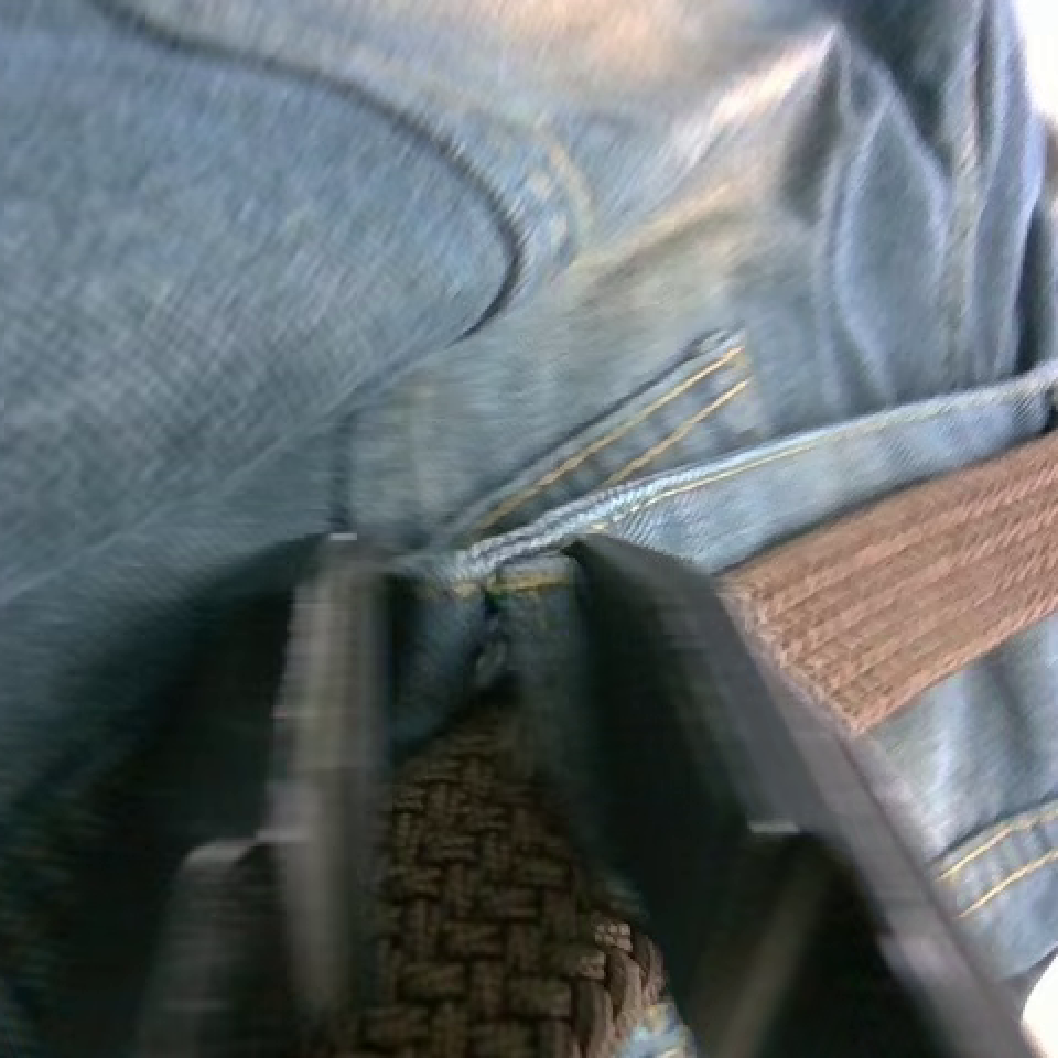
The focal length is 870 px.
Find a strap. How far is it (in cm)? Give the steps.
Pixel: (891, 596)
Opposite edges: (899, 495), (980, 656)
Size in the image = sqrt((980 - 899)^2 + (656 - 495)^2) = 180 px
True size ≈ 2.7 cm
Distance = focal length * true size / size in the image = 870 * 2.7 / 180 = 13.1 cm
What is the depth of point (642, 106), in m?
0.129
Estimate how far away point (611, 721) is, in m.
0.079
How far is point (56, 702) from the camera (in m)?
0.072
